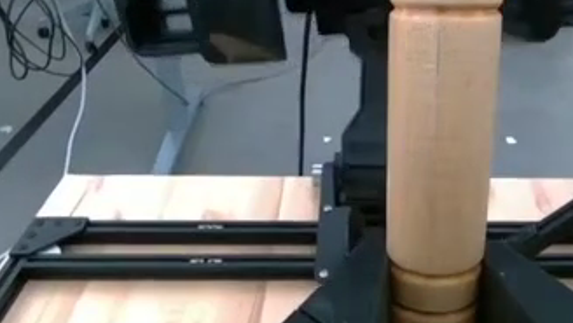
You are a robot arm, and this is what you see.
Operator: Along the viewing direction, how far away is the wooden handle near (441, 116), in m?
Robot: 0.081 metres
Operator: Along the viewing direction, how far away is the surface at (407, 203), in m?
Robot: 0.087 metres
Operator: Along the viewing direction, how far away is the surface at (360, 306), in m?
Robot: 0.076 metres
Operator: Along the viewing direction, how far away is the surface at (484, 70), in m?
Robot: 0.080 metres
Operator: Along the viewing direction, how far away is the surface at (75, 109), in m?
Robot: 2.777 metres
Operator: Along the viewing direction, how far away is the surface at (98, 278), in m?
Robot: 0.630 metres
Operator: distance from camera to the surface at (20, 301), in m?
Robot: 0.613 metres
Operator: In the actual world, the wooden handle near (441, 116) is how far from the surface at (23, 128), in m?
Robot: 2.829 metres
